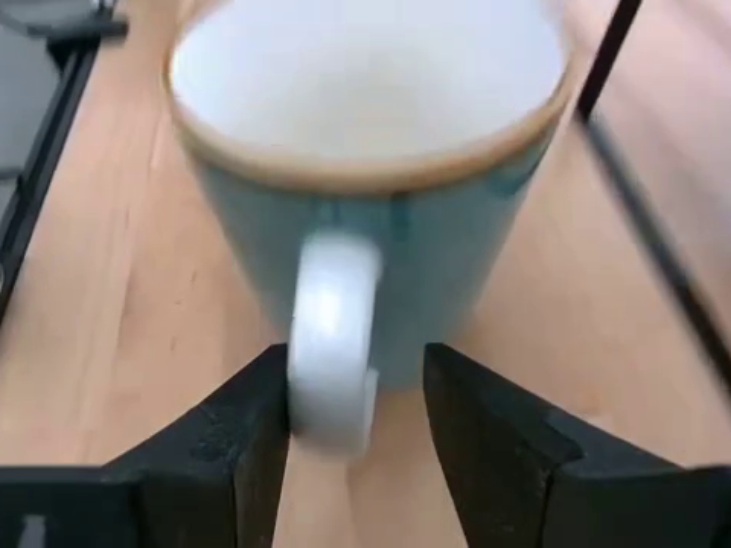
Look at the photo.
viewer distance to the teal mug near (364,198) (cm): 10
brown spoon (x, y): Not in the image.
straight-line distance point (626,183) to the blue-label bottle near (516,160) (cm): Not found.
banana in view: N.
